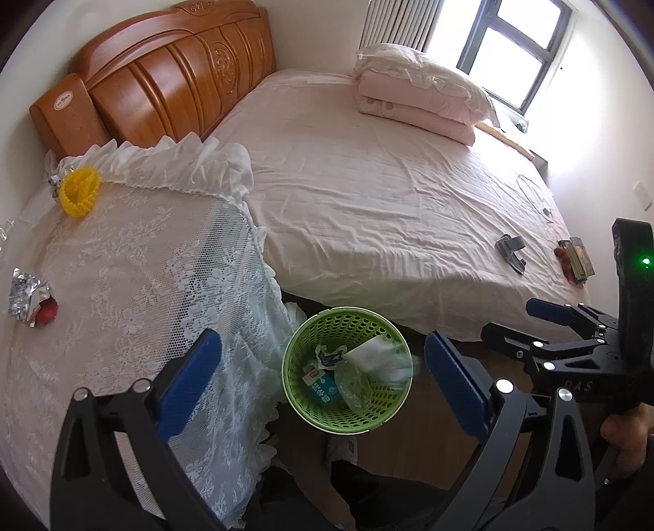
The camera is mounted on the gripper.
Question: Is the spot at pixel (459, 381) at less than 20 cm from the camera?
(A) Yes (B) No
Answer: A

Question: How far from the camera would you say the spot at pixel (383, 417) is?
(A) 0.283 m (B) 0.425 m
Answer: B

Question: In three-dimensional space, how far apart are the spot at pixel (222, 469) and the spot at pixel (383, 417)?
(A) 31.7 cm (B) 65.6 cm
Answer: A

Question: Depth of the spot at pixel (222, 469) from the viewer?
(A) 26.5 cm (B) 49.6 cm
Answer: A

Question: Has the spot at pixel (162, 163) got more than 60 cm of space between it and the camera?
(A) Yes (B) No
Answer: B

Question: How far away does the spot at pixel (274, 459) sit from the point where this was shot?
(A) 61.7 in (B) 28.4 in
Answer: B

